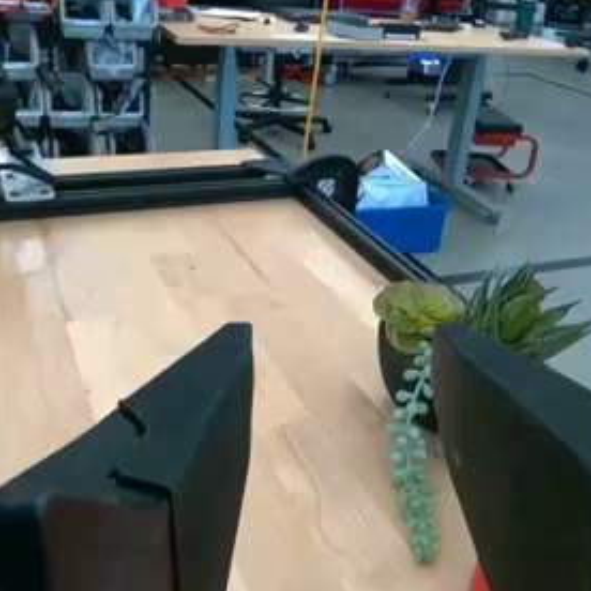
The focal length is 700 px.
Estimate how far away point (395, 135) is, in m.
3.66
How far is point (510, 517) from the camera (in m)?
0.08
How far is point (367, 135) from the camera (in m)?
3.62
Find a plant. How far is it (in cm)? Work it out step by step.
Pixel: (410, 444)
Edges: (409, 367), (416, 560)
Span in the image = sqrt((416 - 409)^2 + (560 - 367)^2) = 193 px
True span: about 11.1 cm
Depth = focal length * true span / span in the image = 700 * 11.1 / 193 = 40.3 cm
